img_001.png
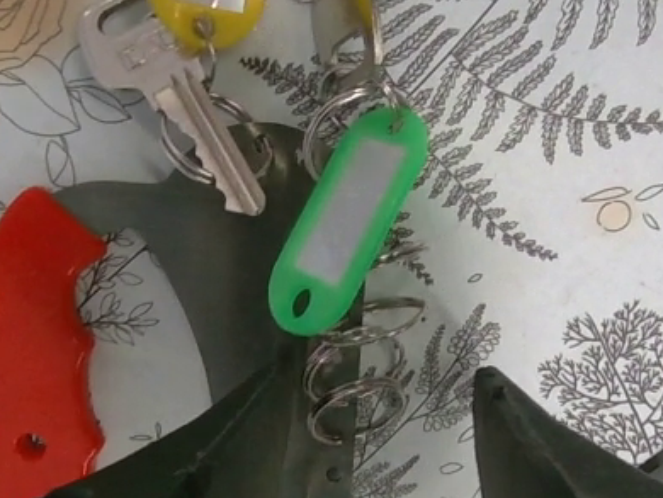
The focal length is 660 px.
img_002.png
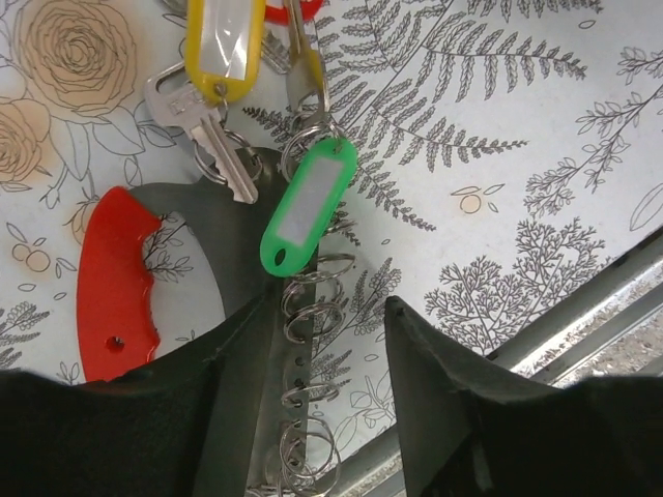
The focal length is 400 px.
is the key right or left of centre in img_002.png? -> left
